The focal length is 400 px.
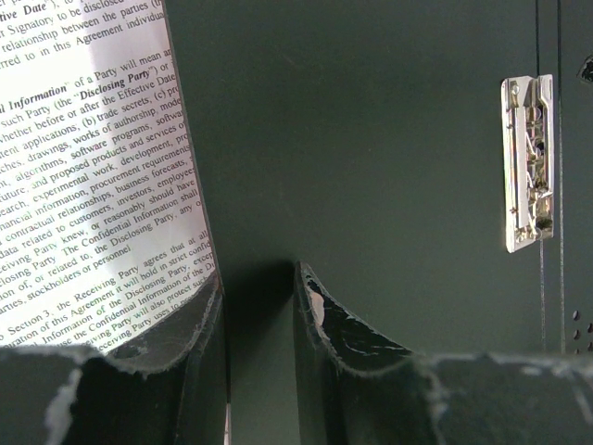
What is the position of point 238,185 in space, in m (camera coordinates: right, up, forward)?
(-0.022, 0.014, 0.147)

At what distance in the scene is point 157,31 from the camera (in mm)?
143

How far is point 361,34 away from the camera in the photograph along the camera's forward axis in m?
0.172

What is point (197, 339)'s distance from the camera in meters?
0.080

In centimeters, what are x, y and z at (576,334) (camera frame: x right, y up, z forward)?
(19.3, -7.7, 29.0)

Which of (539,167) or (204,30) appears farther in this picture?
(539,167)

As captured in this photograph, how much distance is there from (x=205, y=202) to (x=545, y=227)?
0.218 meters

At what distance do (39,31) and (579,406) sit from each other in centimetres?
16.2

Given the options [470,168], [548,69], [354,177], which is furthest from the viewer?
[548,69]

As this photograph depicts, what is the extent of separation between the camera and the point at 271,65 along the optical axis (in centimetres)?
14.9

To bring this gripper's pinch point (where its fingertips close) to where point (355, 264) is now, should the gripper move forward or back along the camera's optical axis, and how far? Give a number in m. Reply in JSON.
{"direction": "forward", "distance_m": 0.035}

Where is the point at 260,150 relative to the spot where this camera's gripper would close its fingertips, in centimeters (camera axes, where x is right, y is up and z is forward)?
(-0.1, 4.6, 0.1)

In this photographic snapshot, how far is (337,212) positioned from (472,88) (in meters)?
0.104

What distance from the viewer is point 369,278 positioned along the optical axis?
0.189 meters

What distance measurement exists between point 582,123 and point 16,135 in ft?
0.991

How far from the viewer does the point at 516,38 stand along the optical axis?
22.4 cm

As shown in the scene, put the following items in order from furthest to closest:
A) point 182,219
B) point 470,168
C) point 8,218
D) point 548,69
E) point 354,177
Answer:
point 548,69 > point 470,168 > point 354,177 > point 182,219 > point 8,218

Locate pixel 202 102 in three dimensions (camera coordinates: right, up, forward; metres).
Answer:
(-0.033, 0.041, 0.136)

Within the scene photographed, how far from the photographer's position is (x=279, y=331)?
0.553 ft

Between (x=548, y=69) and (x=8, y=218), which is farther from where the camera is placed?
(x=548, y=69)

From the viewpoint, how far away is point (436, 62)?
0.647ft

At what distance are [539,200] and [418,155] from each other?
103 mm

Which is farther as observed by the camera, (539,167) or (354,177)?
(539,167)

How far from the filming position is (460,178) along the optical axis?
0.215 m

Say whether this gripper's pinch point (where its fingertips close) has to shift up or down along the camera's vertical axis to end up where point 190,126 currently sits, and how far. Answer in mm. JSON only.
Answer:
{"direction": "up", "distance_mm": 52}

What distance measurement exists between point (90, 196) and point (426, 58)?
0.529 feet

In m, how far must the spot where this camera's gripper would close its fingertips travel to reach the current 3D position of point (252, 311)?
0.020
